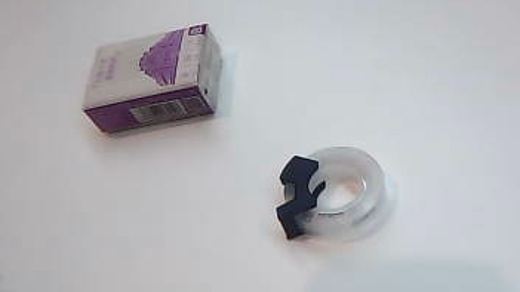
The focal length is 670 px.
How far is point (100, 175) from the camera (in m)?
0.401
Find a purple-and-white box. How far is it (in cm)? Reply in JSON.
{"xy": [153, 80], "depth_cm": 39.0}
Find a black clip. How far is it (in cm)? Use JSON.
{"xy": [297, 194], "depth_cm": 32.3}
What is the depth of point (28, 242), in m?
0.387
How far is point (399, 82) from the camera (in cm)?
36.9
